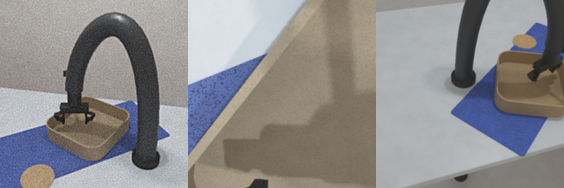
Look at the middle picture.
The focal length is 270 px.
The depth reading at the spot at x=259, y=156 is 19 centimeters.
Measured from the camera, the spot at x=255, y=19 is 17 centimeters away.
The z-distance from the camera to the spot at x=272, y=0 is 17 centimeters.
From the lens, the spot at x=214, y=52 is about 18 centimeters away.
